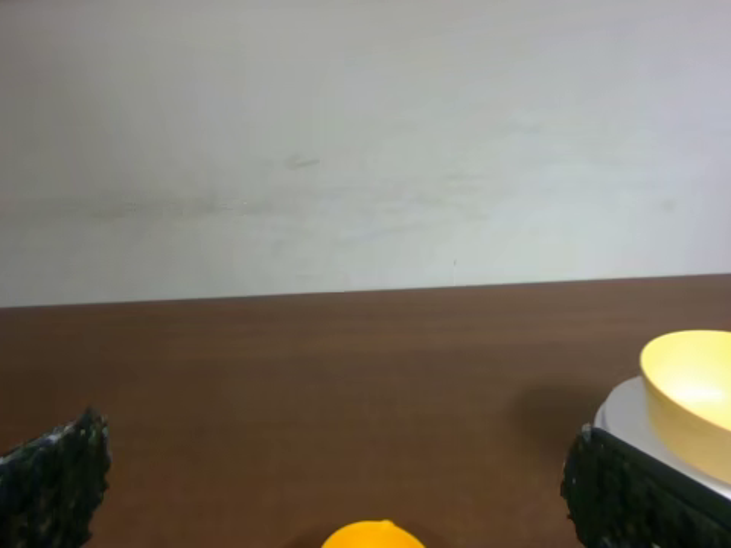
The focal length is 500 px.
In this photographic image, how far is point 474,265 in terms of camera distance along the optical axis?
2.112 feet

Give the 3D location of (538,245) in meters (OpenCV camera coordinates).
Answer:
(0.219, -0.036, 0.638)

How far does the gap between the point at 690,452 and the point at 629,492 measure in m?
0.274

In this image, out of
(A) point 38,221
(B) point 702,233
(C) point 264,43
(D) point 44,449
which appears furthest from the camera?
(B) point 702,233

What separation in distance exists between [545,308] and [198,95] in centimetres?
46.9

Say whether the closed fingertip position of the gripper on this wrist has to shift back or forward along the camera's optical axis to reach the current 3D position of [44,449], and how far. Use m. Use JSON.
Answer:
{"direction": "back", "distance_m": 0.019}

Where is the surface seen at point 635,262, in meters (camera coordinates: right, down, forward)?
(0.350, -0.015, 0.653)

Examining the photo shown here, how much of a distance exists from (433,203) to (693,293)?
0.333 m

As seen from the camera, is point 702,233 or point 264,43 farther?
point 702,233

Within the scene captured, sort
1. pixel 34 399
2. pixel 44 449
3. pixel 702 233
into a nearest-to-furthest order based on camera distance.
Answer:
1. pixel 44 449
2. pixel 34 399
3. pixel 702 233

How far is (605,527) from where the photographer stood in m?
0.087

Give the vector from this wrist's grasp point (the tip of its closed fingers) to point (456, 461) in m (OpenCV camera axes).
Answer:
(0.071, 0.105, 0.271)

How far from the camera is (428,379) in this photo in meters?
0.462

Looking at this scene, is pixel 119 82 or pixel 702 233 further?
pixel 702 233

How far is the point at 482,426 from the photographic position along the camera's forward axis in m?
0.401

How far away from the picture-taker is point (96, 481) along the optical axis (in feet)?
0.294

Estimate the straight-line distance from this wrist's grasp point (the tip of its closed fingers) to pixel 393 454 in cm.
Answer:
30.0

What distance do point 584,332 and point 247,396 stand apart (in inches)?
13.94

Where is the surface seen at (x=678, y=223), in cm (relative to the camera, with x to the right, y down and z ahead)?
(39.4, -6.4, 63.6)

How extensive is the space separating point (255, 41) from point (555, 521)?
52.3 cm

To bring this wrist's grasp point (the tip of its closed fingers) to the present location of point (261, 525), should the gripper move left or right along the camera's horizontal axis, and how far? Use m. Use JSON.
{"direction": "left", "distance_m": 0.063}

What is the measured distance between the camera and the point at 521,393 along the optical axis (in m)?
0.439

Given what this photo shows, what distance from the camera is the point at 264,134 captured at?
1.867ft

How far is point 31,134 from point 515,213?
0.584m

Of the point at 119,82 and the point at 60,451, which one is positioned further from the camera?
the point at 119,82

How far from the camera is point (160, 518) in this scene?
1.063ft

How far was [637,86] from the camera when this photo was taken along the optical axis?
571 millimetres
